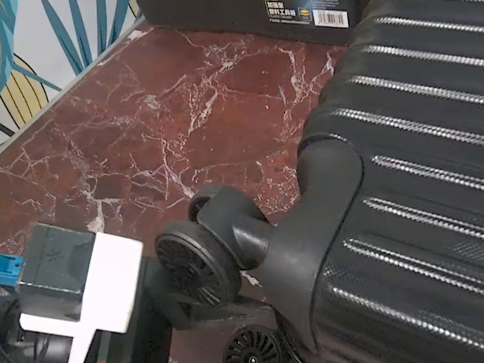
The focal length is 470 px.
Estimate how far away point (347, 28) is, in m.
0.546
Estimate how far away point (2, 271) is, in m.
0.211
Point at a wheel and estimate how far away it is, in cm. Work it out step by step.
Pixel: (198, 264)
Edge pixels: (163, 231), (232, 300)
Span in the image = √((232 − 163)² + (300 − 231)²) = 98 px
True span ≈ 4.9 cm
Depth = focal length × true span / span in the image = 470 × 4.9 / 98 = 23.5 cm
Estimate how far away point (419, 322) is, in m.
0.172
